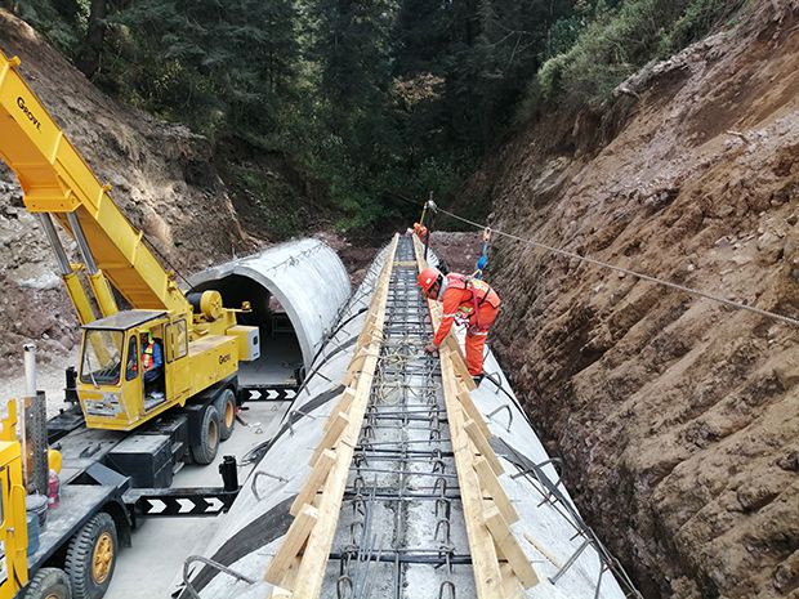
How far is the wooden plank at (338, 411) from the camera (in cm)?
455.1
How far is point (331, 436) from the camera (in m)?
4.000
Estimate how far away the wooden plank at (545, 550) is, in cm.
325.6
